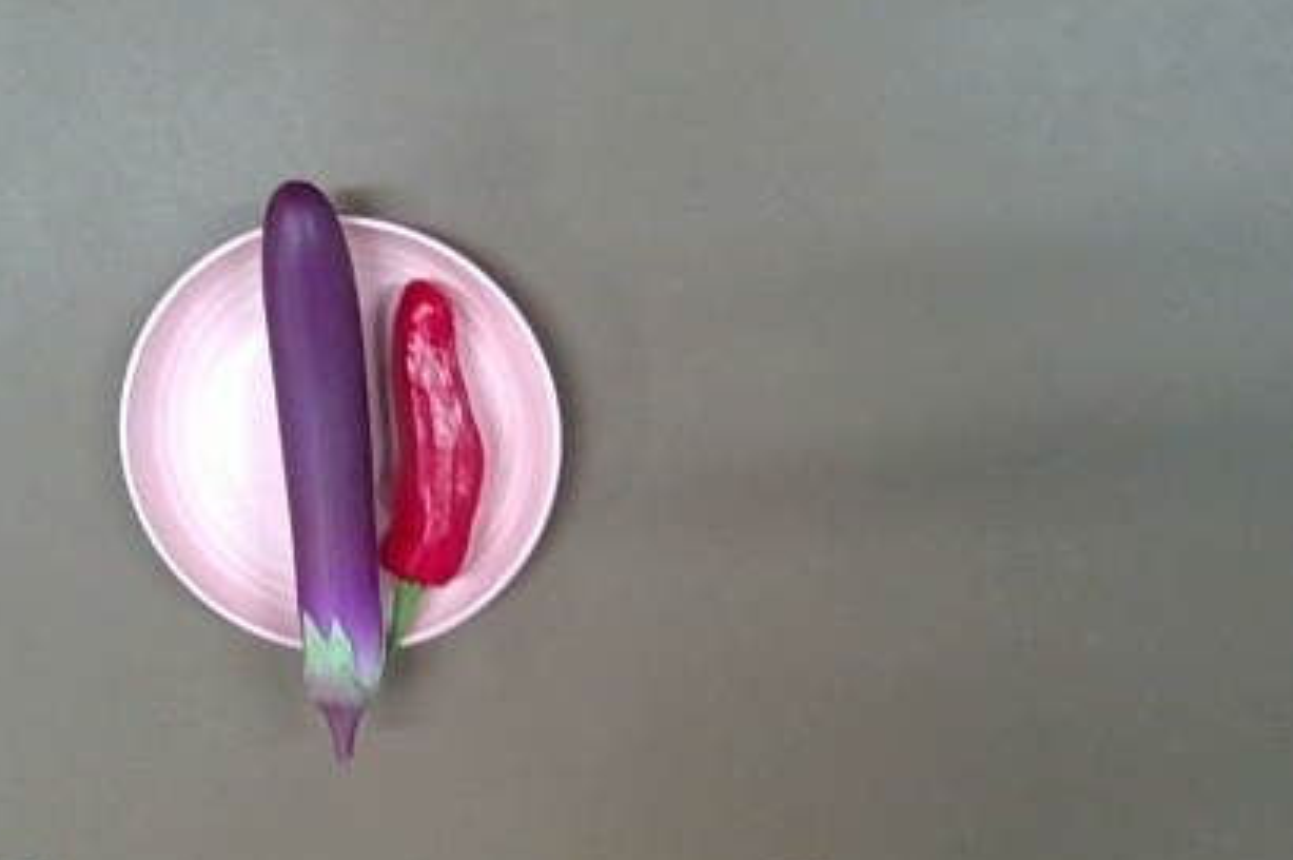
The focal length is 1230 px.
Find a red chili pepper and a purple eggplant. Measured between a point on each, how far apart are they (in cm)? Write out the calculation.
Red chili pepper: at (441, 460), depth ≈ 52.8 cm
Purple eggplant: at (308, 270), depth ≈ 49.7 cm
Offset across the image ≈ 9.3 cm
Depth offset = 52.8 - 49.7 = 3.1 cm
Distance = √(offset across the image² + depth offset²) = √(9.3² + 3.1²) = 9.8 cm
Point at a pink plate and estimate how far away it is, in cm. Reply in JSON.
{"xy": [203, 460], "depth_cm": 56.8}
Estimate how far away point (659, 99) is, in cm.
53.6
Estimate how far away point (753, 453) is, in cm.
57.0
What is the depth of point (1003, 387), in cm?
55.9
